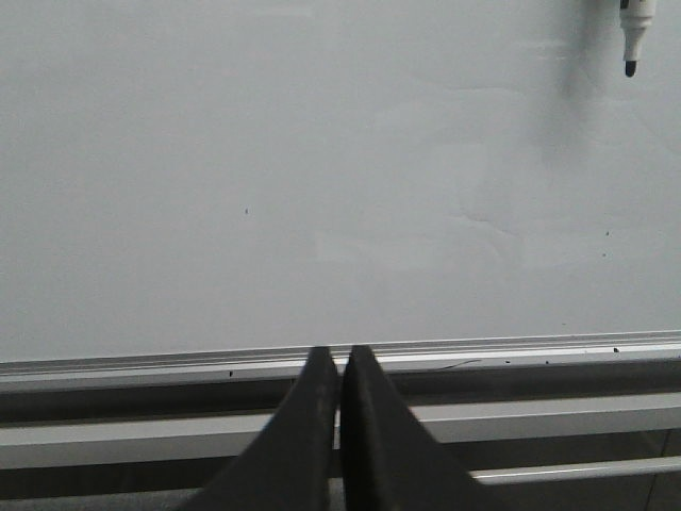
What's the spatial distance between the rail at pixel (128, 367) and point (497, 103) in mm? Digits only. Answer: 245
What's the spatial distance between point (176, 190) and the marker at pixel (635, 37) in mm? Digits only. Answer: 231
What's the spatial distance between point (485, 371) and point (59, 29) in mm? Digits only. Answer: 286
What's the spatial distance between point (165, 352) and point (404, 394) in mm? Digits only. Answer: 147
